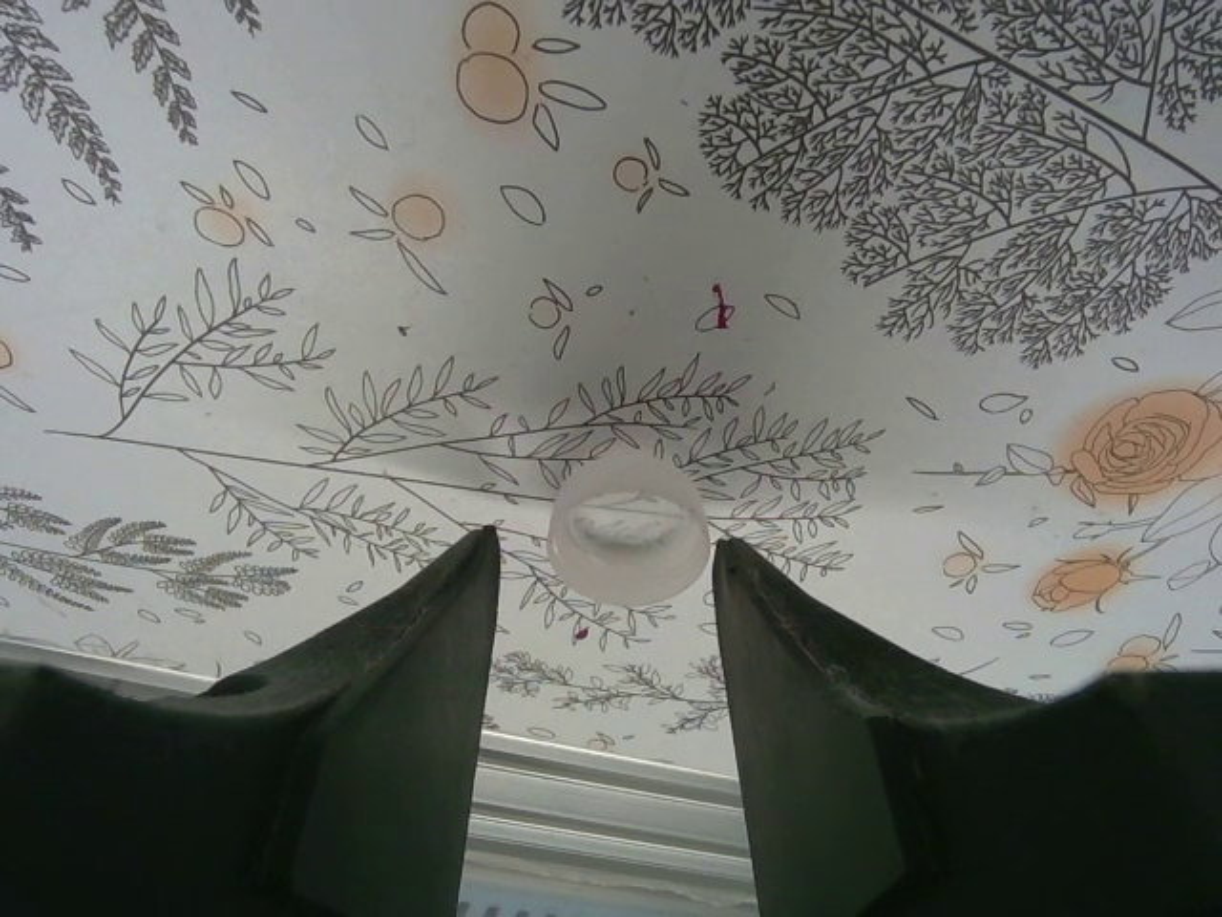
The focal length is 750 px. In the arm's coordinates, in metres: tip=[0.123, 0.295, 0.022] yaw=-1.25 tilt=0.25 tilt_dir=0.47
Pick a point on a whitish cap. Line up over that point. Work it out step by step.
Whitish cap: pixel (629, 520)
Going straight down, the gripper lands at: (607, 535)
Offset right in the picture ≈ 0.005 m
Offset up in the picture ≈ 0.003 m
Picture right, in the arm's axes = (cos(yaw), sin(yaw)) = (cos(-1.25), sin(-1.25)) = (0.315, -0.949)
Picture up, in the arm's axes = (-sin(yaw), cos(yaw)) = (0.949, 0.315)
Move = offset right × picture right + offset up × picture up = 0.005 × (0.315, -0.949) + 0.003 × (0.949, 0.315) = (0.004, -0.004) m
Goal = tip + move = (0.123, 0.295) + (0.004, -0.004) = (0.127, 0.291) m
Length of the move = √(0.004² + (-0.004)²) = 0.006 m
Lined up before moving (within 0.02 m)? 0.006 < 0.02, so yes
